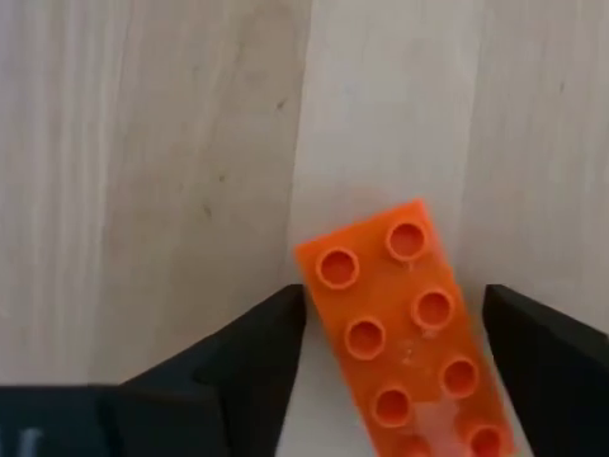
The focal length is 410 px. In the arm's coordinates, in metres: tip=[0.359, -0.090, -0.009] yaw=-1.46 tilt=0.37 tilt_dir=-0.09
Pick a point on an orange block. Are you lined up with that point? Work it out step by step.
Orange block: pixel (404, 326)
Spot straight below the gripper: (393, 299)
Gap right in the image ≈ -0.001 m
Gap up in the image ≈ -0.003 m
Image right, in the arm's axes = (cos(yaw), sin(yaw)) = (cos(-1.46), sin(-1.46)) = (0.111, -0.994)
Image up, in the arm's axes = (-sin(yaw), cos(yaw)) = (0.994, 0.111)
Move = gap right * image right + gap up * image up = -0.001 * (0.111, -0.994) + (-0.003) * (0.994, 0.111) = (-0.003, 0.001) m
Goal = tip + move = (0.359, -0.090) + (-0.003, 0.001) = (0.356, -0.089) m
Distance to move = sqrt((-0.003)^2 + 0.001^2) = 0.003 m
Lined up (within 0.02 m)? 0.003 < 0.02, so yes
